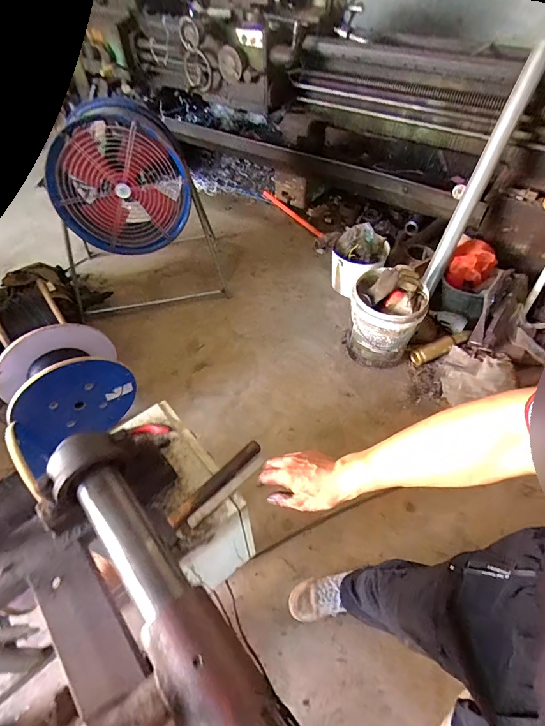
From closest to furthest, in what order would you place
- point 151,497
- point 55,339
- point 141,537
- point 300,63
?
point 141,537, point 151,497, point 55,339, point 300,63

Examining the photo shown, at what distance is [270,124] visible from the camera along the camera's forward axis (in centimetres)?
233.3

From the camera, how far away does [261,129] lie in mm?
2424

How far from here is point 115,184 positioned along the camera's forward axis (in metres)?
1.534

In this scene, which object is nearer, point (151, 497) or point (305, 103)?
point (151, 497)

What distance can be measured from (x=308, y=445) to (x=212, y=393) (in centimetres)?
47.0

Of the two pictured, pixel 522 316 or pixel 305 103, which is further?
pixel 305 103

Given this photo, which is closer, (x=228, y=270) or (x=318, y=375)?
(x=318, y=375)

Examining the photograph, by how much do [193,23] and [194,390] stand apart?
65.68 inches

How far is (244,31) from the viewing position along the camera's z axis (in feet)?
5.591

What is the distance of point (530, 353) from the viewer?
58.47 inches

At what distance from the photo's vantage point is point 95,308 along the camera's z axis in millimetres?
1779

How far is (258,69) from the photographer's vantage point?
1752 mm

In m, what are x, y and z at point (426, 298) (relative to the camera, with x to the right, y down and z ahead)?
(0.600, -0.250, 1.428)

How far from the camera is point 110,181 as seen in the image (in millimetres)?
1520

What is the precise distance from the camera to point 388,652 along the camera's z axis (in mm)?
1021

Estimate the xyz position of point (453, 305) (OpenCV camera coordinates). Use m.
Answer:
(0.800, -0.255, 1.621)

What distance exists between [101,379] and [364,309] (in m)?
1.005

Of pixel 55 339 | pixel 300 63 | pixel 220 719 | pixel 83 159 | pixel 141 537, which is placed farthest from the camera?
pixel 300 63

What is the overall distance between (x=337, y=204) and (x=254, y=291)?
2.932 feet

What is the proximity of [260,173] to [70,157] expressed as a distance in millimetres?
1488

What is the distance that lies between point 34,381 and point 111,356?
300 mm

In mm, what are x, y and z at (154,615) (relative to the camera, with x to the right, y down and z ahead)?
(-138, 297, 431)
